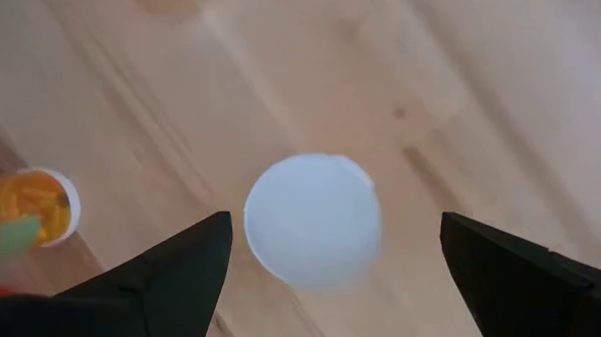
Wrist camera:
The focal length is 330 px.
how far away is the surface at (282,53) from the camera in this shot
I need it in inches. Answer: Around 6.6in
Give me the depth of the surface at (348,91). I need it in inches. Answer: Around 6.5in
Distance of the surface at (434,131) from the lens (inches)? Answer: Around 6.3in
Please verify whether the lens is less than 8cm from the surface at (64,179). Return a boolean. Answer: False
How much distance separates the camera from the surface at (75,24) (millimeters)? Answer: Around 181mm
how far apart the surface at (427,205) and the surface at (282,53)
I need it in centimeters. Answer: Around 10.7cm
